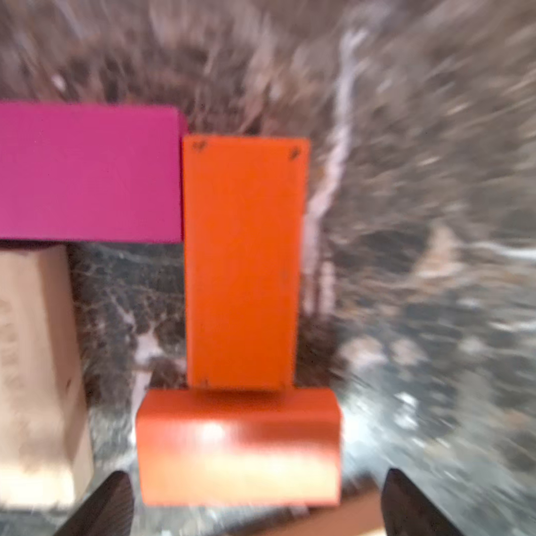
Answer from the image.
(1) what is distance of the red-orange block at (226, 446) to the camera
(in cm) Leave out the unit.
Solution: 9.8
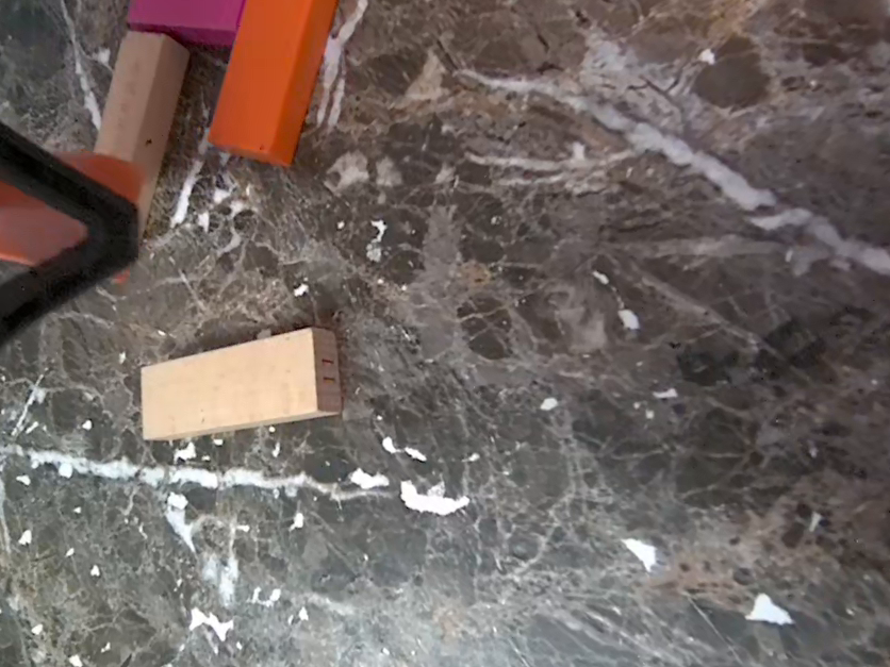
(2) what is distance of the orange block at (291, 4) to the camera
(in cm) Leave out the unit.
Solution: 23.9
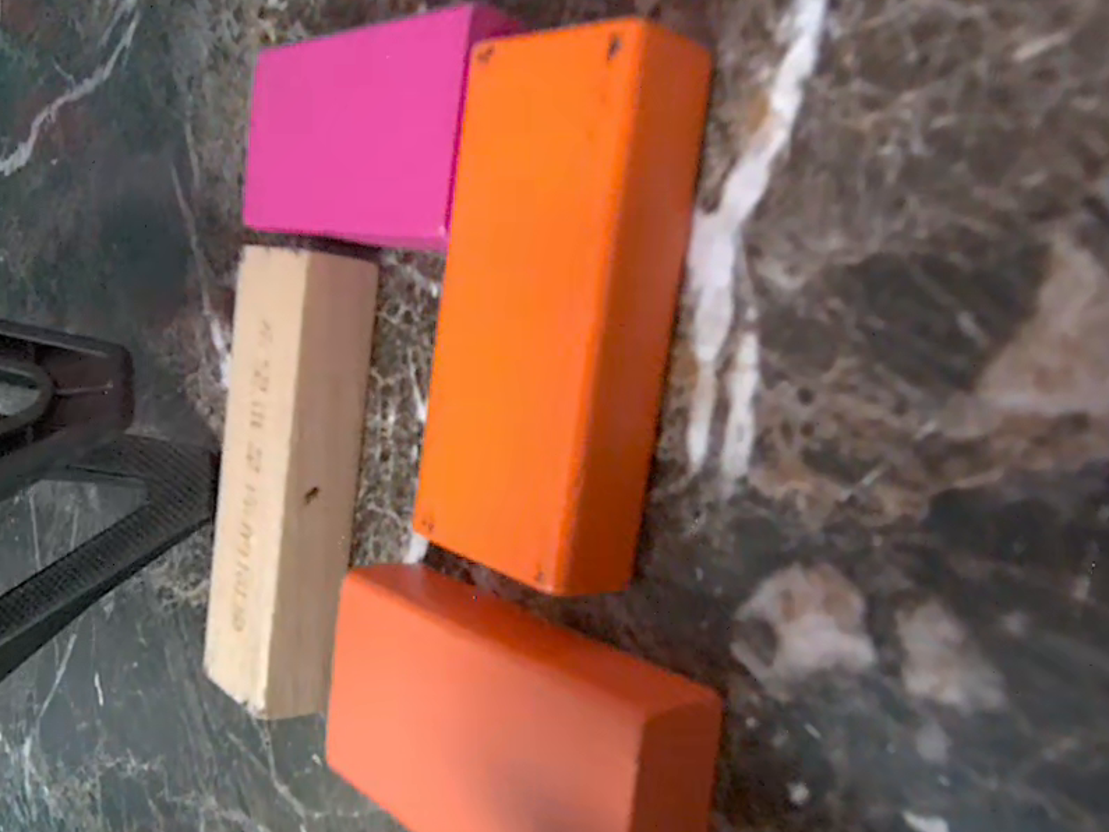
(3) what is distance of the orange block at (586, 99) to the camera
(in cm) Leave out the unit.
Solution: 10.6
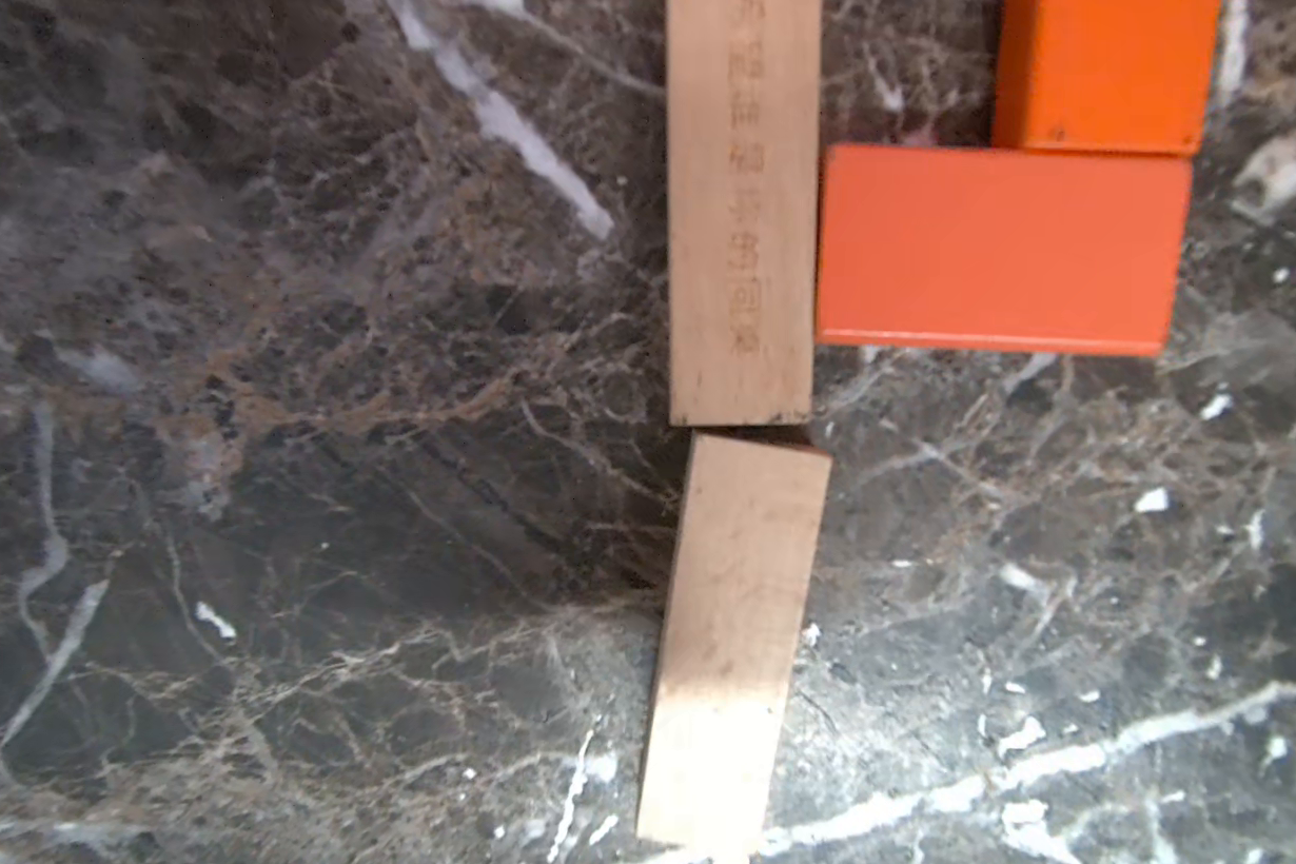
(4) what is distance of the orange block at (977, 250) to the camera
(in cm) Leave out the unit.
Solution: 11.9
